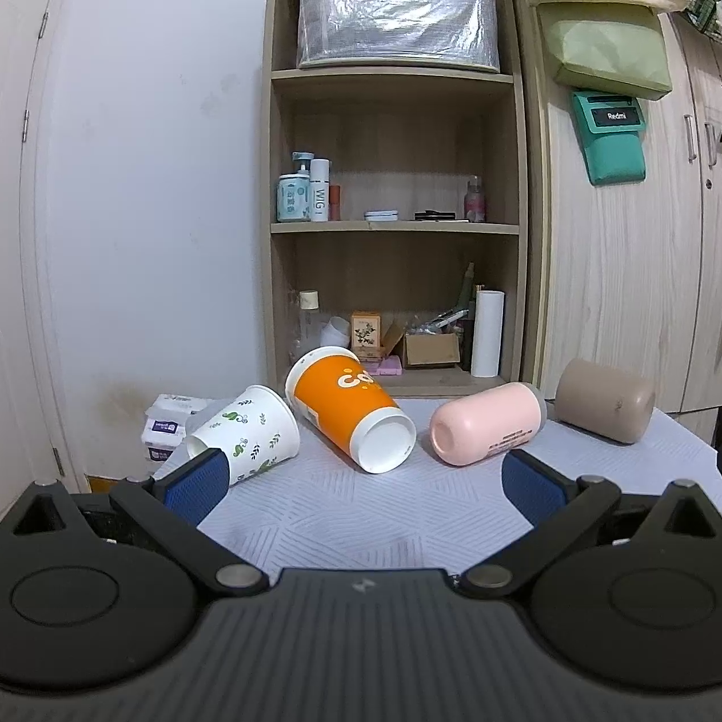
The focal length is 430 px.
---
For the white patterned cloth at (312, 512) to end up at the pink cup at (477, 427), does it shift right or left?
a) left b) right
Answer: b
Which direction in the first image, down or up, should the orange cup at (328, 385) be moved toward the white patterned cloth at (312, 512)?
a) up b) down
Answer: b
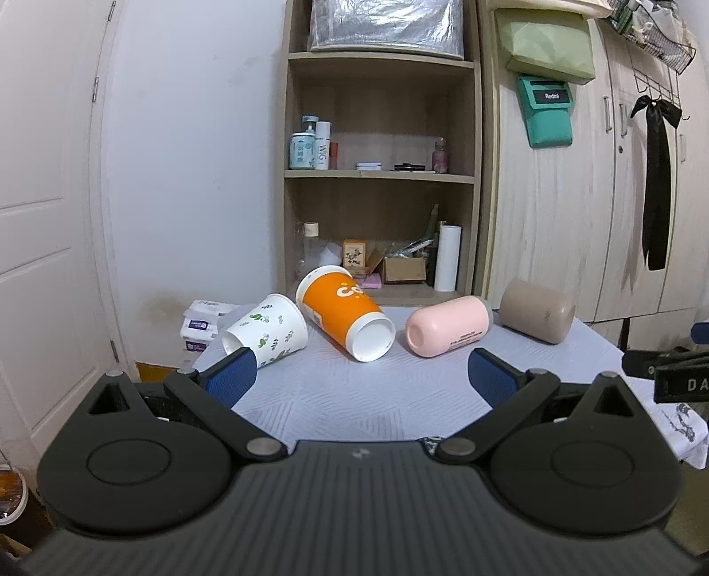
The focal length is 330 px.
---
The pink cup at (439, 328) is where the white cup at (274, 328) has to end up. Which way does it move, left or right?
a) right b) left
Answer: a
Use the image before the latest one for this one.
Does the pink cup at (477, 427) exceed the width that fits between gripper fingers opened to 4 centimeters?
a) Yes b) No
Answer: a
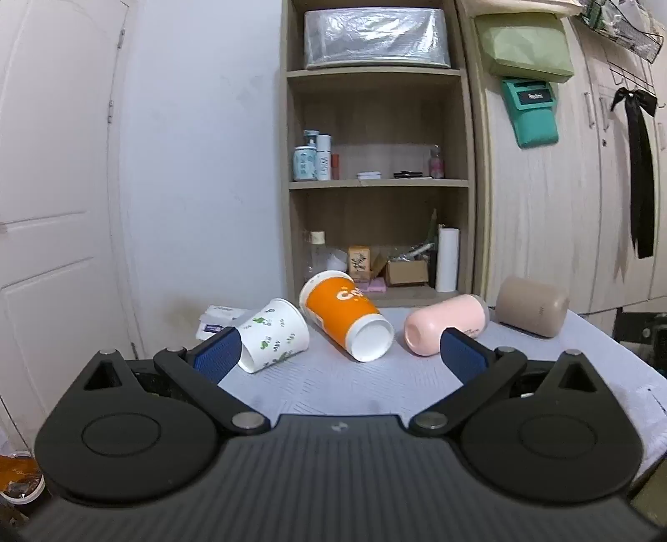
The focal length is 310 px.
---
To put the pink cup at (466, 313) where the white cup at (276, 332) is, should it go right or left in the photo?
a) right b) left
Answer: b
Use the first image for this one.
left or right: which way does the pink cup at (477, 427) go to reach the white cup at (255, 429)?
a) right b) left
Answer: b
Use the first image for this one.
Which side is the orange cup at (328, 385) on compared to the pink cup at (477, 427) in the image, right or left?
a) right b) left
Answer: b
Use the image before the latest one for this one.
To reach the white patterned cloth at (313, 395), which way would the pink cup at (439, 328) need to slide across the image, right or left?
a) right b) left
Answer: b
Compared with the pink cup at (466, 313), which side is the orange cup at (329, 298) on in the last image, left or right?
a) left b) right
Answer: a
